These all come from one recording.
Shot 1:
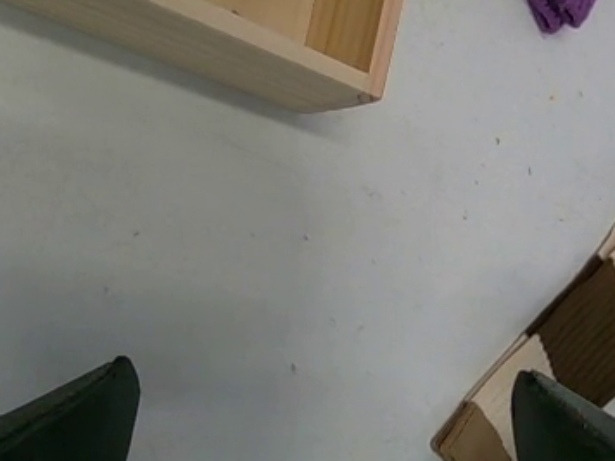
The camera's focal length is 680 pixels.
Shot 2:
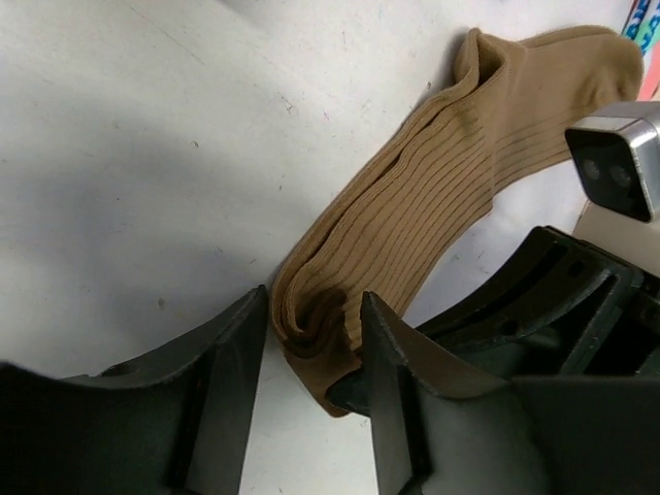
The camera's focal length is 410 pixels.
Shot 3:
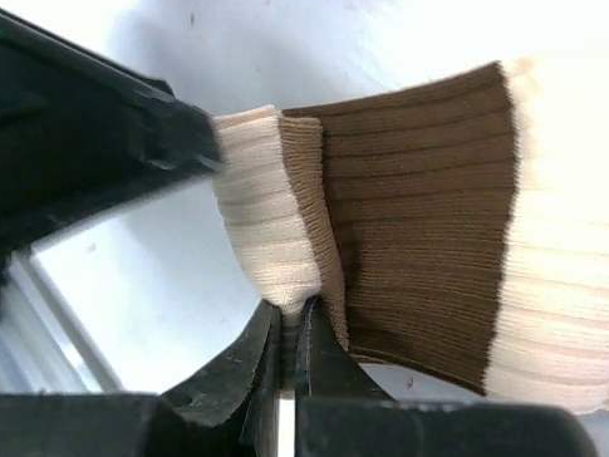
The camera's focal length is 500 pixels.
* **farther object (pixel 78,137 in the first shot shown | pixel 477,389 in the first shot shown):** pixel 477,389 in the first shot shown
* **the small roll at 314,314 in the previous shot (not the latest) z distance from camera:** 6.6 inches
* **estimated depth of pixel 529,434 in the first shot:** 5.2 inches
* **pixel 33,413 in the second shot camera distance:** 1.5 inches
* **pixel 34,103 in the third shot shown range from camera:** 3.5 inches
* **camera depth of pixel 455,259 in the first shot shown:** 11.9 inches
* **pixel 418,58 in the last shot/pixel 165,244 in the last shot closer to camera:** pixel 418,58 in the last shot
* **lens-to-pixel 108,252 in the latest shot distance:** 8.9 inches
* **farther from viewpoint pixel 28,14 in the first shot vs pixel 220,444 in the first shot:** pixel 220,444 in the first shot
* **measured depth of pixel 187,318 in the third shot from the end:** 9.4 inches
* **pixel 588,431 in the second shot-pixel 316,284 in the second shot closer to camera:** pixel 588,431 in the second shot
